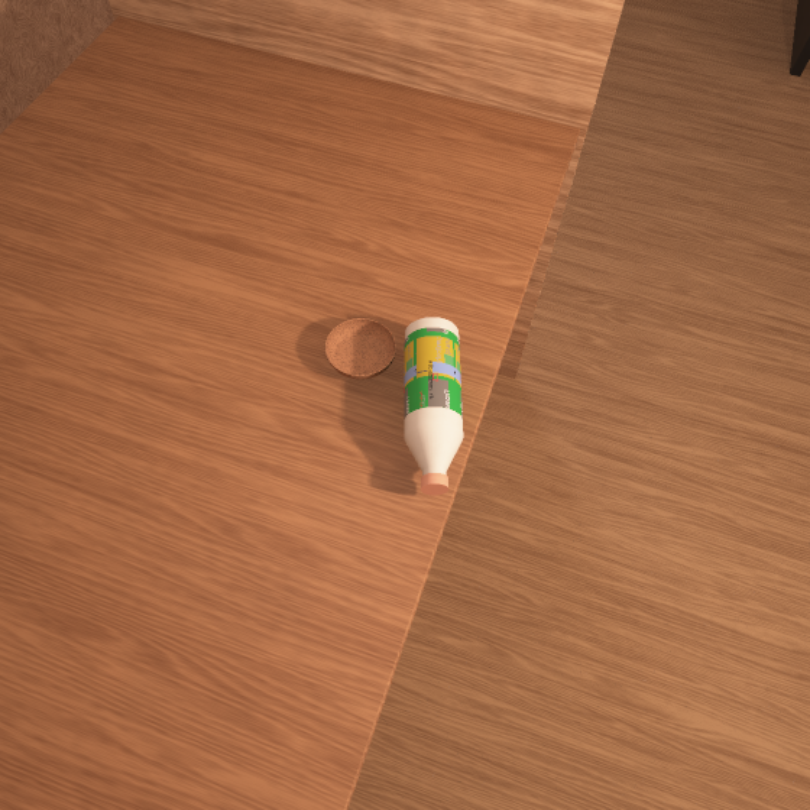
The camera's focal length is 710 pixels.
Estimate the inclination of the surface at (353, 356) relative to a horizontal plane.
0 deg
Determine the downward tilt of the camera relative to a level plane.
59 deg
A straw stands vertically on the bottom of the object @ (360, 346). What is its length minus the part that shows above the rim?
0.02 m
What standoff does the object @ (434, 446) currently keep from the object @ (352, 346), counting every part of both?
0.01 m
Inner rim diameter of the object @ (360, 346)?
0.08 m
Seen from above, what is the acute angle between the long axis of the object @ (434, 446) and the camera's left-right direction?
90 deg
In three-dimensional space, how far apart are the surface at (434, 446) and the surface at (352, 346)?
0.20 m
